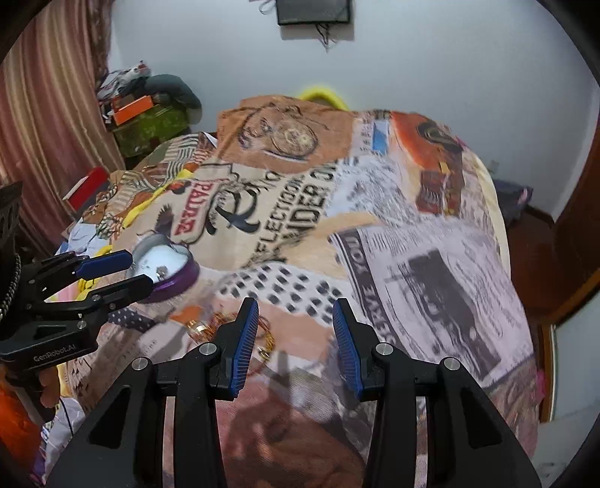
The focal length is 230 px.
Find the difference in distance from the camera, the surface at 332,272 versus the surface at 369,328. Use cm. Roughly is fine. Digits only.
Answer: 13
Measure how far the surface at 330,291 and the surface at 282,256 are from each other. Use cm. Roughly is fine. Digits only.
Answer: 6
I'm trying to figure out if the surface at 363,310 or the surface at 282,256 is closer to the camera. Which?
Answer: surface at 363,310
